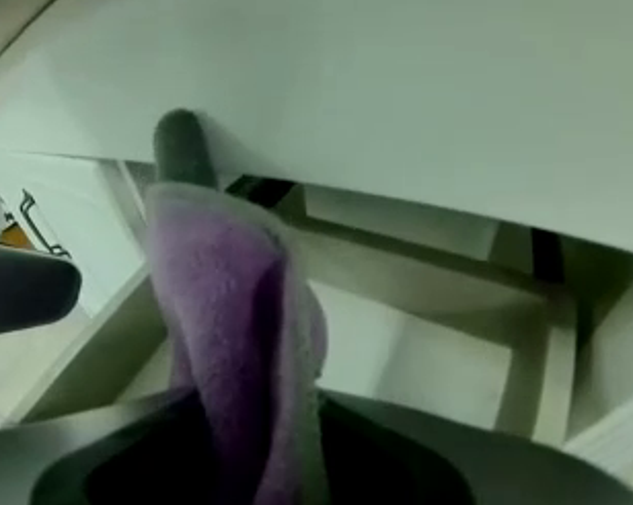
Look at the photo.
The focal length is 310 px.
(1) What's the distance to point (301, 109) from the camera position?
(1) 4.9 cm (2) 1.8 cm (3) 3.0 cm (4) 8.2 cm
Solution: (4)
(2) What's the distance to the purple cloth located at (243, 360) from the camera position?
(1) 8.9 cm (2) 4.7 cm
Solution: (1)
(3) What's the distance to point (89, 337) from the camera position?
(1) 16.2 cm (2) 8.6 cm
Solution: (1)
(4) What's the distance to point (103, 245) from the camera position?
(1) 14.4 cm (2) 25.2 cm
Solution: (2)
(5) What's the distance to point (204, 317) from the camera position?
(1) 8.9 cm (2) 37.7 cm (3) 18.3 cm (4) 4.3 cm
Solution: (1)
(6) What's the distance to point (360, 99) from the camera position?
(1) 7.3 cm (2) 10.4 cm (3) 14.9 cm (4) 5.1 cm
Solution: (1)
